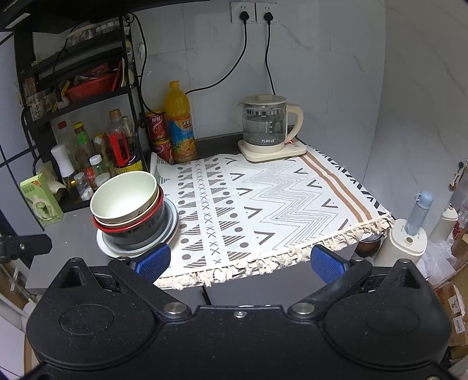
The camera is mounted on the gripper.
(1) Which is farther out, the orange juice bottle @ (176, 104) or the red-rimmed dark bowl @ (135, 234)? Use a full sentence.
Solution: Between the red-rimmed dark bowl @ (135, 234) and the orange juice bottle @ (176, 104), the one that lies farther from the camera is the orange juice bottle.
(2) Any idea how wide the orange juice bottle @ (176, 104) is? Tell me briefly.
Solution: In reality, the orange juice bottle @ (176, 104) is 7.5 centimeters wide.
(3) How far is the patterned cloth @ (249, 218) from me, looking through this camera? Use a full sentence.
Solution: Relative to the camera, the patterned cloth @ (249, 218) sits at a depth of 49.0 centimeters.
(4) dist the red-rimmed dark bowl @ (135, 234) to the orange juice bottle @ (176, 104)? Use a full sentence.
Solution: The direct distance between the red-rimmed dark bowl @ (135, 234) and the orange juice bottle @ (176, 104) works out to 41.5 centimeters.
